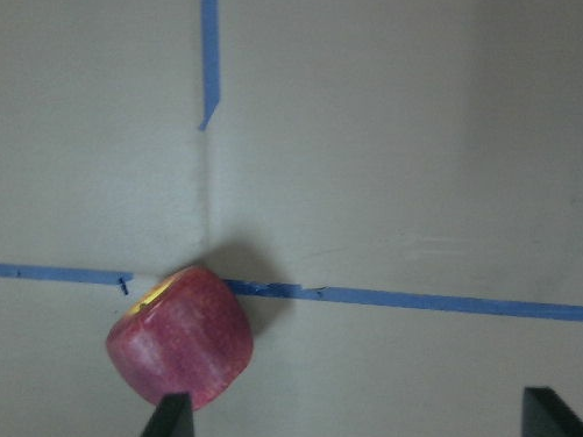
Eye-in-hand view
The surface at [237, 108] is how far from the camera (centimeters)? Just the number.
31.2

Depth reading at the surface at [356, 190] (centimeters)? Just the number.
31.4

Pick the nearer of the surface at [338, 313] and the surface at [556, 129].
surface at [556, 129]

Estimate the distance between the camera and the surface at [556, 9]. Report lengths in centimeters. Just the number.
26.9

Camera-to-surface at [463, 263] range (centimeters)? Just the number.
31.5

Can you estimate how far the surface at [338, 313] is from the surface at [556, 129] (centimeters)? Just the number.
16.5

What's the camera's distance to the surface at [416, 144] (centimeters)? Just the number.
30.0

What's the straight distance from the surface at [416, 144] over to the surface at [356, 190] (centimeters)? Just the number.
4.3

